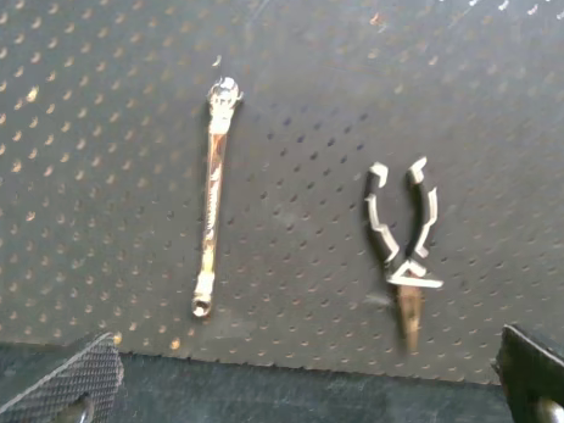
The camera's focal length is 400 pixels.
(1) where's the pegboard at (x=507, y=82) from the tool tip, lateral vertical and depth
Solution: That's 14.1 cm to the right, 2.6 cm up and 24.6 cm forward.
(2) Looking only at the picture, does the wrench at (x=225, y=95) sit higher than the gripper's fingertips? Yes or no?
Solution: Yes.
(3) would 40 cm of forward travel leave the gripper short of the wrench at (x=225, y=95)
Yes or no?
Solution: No.
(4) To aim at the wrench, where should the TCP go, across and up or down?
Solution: 6.7 cm to the left and 1.9 cm up, then it's aligned.
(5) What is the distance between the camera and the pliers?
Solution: It's roughly 31.5 cm from the lens.
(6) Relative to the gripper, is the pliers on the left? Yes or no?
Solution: No.
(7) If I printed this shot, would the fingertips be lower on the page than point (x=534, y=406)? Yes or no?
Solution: No.
